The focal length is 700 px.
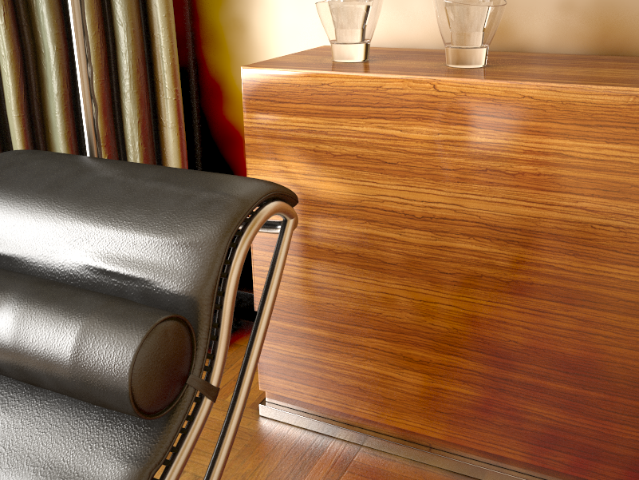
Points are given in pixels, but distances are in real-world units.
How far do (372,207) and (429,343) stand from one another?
0.32 meters

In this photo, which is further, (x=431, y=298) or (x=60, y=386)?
(x=431, y=298)

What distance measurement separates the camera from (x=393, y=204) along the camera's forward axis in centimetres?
146

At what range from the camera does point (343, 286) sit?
5.23 ft

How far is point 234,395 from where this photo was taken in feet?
3.48

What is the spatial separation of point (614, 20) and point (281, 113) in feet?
2.57

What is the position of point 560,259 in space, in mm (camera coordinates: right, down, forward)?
(460, 38, 1344)

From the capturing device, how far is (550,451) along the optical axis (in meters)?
1.50

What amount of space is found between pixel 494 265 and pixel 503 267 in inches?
0.8

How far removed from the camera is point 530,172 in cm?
131

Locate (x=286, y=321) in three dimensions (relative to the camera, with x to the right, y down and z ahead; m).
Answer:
(-0.08, 0.19, 1.70)

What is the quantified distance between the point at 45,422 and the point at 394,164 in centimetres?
79

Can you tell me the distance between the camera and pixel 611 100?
120 cm

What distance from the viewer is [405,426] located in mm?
1651

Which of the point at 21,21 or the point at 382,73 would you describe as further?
the point at 21,21

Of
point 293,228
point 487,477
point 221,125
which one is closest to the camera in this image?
point 293,228

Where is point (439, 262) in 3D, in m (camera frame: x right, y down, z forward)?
(0.25, 0.05, 1.46)

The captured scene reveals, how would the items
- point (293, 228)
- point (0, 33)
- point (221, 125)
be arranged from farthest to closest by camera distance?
point (221, 125) > point (0, 33) > point (293, 228)

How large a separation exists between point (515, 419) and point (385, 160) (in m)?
0.61

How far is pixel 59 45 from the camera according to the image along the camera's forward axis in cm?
176

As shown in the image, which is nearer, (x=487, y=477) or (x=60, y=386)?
(x=60, y=386)

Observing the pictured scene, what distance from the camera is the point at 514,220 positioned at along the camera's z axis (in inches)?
53.5

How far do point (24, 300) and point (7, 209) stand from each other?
9.9 inches
